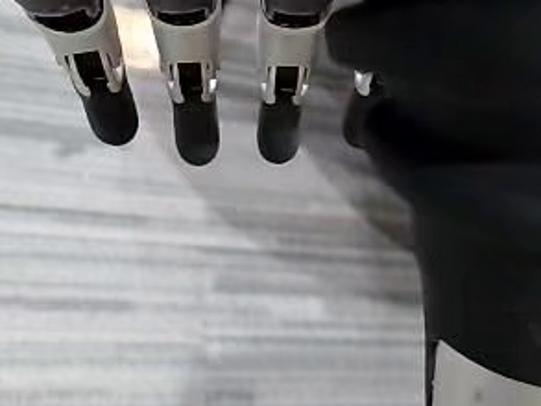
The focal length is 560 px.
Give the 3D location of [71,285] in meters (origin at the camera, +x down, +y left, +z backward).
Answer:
(0.094, 0.229, -0.625)

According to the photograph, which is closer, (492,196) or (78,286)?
(492,196)

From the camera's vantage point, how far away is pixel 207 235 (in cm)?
72.8

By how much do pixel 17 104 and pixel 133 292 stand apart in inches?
11.94

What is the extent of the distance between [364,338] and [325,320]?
0.06 m

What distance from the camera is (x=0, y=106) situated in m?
0.74

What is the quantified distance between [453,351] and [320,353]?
0.62m

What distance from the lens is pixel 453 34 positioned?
5.9 cm

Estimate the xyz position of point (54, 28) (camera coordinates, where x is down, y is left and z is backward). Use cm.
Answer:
(-3.9, 5.0, -13.5)

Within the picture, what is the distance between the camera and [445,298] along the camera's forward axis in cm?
7.9

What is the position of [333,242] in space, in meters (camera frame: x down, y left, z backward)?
(0.058, -0.088, -0.792)

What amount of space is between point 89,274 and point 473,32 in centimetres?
63.5

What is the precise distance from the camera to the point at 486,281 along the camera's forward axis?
73mm

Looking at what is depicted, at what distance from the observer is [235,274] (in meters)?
0.71

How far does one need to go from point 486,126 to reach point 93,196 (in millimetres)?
687

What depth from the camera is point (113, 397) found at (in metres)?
0.56

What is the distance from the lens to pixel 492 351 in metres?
0.08

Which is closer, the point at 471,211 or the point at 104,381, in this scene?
the point at 471,211

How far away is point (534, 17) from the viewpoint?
0.179ft

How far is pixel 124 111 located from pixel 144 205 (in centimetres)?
56.7
